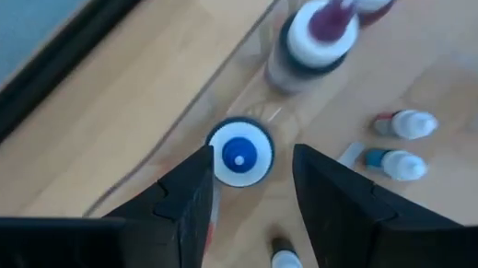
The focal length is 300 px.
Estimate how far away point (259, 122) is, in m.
0.239
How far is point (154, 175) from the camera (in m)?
0.237
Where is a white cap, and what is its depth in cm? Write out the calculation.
Position in the image: (415, 124)
Edges: (415, 110), (415, 138)
Size in the image = 138 − 110 = 28 px
Actual size ≈ 1.8 cm
Distance from the camera = focal length × actual size / size in the image = 300 × 1.8 / 28 = 19.3 cm
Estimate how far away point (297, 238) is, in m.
0.228
